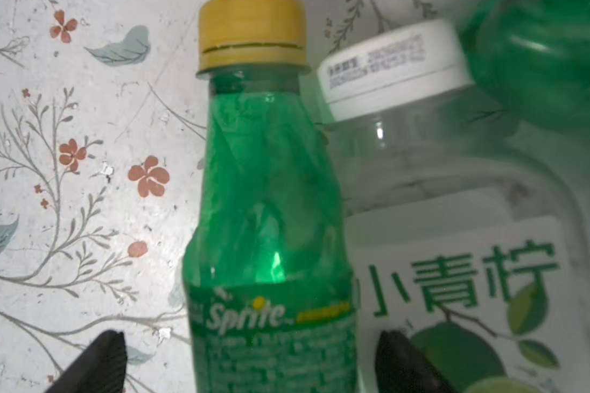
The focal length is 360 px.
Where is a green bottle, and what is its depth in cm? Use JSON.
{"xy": [268, 274], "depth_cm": 7.8}
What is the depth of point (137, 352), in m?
0.156
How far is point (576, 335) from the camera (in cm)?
8.6
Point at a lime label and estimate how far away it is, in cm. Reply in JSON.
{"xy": [272, 337], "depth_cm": 7.7}
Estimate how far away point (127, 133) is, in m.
0.149
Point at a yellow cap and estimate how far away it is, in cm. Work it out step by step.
Pixel: (250, 23)
Opposite edges: (198, 33), (305, 27)
Size in the image = sqrt((305 - 198)**2 + (33 - 27)**2) = 107 px
Actual size ~ 2.8 cm
Distance = focal length * actual size / size in the image = 360 * 2.8 / 107 = 9.4 cm
